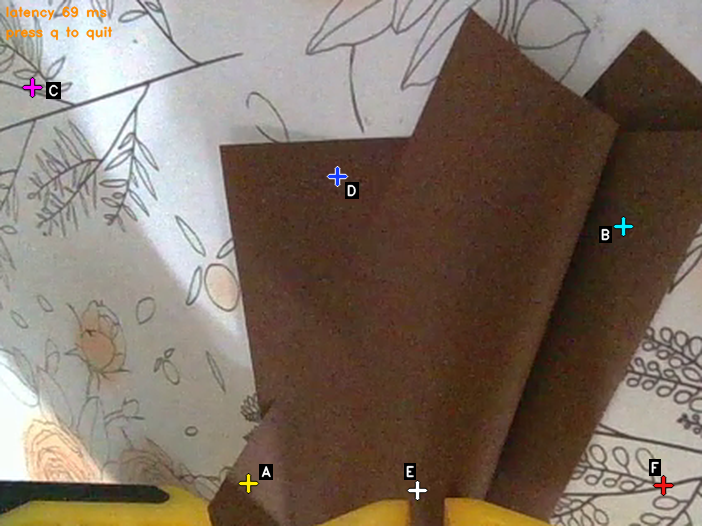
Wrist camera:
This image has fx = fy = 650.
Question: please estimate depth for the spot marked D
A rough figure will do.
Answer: ~100 mm

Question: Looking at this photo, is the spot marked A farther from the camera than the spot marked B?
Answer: yes

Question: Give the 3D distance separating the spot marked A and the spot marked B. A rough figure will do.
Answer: ~92 mm

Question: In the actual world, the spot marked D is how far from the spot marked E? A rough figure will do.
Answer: ~49 mm

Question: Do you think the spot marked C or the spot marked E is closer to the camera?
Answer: the spot marked E

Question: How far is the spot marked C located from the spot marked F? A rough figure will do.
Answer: ~142 mm

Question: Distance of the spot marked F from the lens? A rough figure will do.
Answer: ~80 mm

